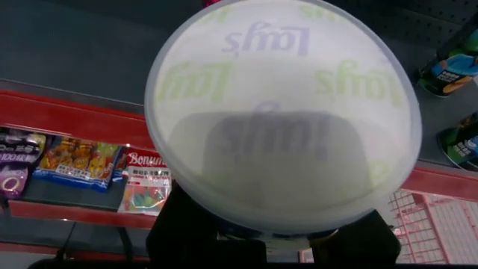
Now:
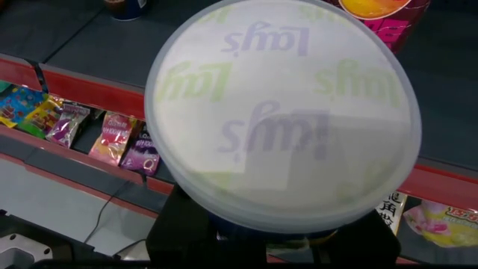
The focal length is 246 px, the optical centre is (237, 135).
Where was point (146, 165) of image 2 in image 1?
[6, 185]
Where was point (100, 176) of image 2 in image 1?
out of view
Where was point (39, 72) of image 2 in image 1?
out of view
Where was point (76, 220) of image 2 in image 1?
out of view
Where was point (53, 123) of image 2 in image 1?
out of view
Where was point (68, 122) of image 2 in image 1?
out of view
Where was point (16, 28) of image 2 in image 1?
out of view
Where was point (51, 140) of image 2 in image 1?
out of view
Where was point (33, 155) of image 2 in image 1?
out of view
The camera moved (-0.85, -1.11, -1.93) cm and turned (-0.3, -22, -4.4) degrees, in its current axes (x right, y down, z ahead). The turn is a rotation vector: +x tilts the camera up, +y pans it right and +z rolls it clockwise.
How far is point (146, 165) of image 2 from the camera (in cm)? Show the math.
In image 1: (6, 185)
Lens distortion: small
Without the rotation = (6, 185) rotated by (0.3, 22, 4.4) degrees = (139, 162)
Parallax in x = 139 − 146 = -7 px, too small to triangulate
Depth by eye ≈ 70.5 cm
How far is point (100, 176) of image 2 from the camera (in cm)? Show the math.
In image 1: out of view, so can't triangulate
Depth by eye ≈ 115.8 cm
